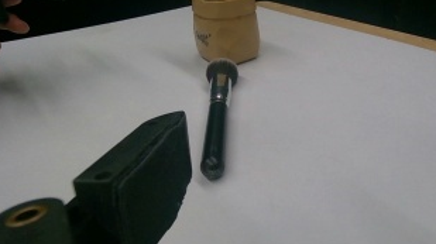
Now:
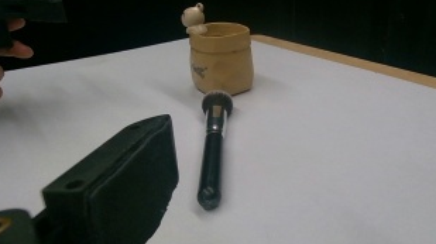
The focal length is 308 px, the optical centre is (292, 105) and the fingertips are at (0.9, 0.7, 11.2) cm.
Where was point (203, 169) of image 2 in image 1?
[207, 139]
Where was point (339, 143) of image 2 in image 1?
[346, 112]
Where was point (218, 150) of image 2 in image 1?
[222, 119]
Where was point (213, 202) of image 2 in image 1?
[217, 172]
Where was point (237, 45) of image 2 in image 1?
[242, 11]
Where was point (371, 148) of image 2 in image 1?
[380, 118]
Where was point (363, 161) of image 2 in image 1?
[370, 131]
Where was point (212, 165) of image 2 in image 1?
[215, 135]
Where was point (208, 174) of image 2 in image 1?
[211, 144]
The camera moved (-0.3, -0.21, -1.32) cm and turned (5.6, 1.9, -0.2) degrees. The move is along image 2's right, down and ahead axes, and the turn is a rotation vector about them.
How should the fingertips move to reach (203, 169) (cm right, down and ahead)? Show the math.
In image 1: (207, 139)
Lens distortion: small
Without the rotation = (207, 139) rotated by (-5.6, -1.9, 0.2) degrees = (194, 170)
Shift in x = 194 - 203 = -9 px, too small to triangulate
Estimated depth ≈ 22.8 cm
Right of the camera = (x - centre x) · depth / focal length = (203 - 292) · 22.8 / 308 = -6.6 cm
Down from the camera = (y - centre y) · depth / focal length = (169 - 105) · 22.8 / 308 = 4.7 cm
From the fingertips = (right, down, depth) - fingertips = (-6.6, 4.7, 22.8) - (0.9, 0.7, 11.2) = (-7.5, 4.0, 11.6) cm
Between the fingers? no
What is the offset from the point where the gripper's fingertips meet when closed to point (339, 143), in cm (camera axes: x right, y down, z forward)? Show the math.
In image 1: (346, 112)
Lens distortion: small
Without the rotation = (346, 112) rotated by (-5.6, -1.9, 0.2) degrees = (336, 142)
Shift in x = 336 - 339 = -3 px, too small to triangulate
Estimated depth ≈ 28.9 cm
Right of the camera = (x - centre x) · depth / focal length = (339 - 292) · 28.9 / 308 = 4.4 cm
Down from the camera = (y - centre y) · depth / focal length = (143 - 105) · 28.9 / 308 = 3.6 cm
From the fingertips = (right, down, depth) - fingertips = (4.4, 3.6, 28.9) - (0.9, 0.7, 11.2) = (3.5, 2.9, 17.7) cm
Between the fingers? no
